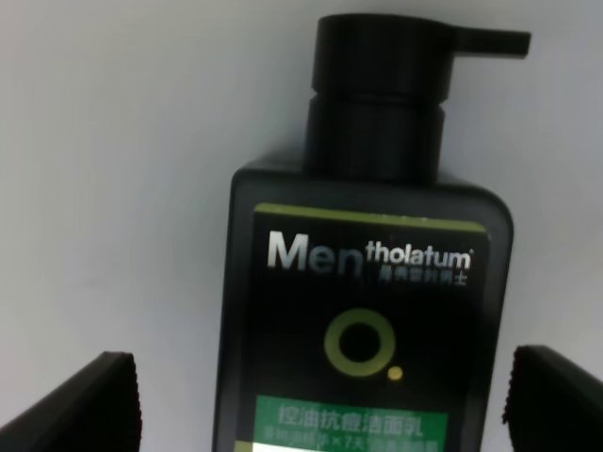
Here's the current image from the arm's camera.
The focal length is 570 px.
To aim at the bottle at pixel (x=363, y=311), where should the TCP go, across and up or down (mm)? A rough figure will do. Reply in plain English.
Aiming the tool tip at the bottle without moving forward requires 9 mm right and 10 mm up.
find the forward offset of the bottle from the fingertips along the gripper's axis
I need it in mm. A rough figure will do. Reply in plain English.
Ignoring sideways offset, the bottle is ahead of the fingertips along the gripper's pointing direction by 7 mm.
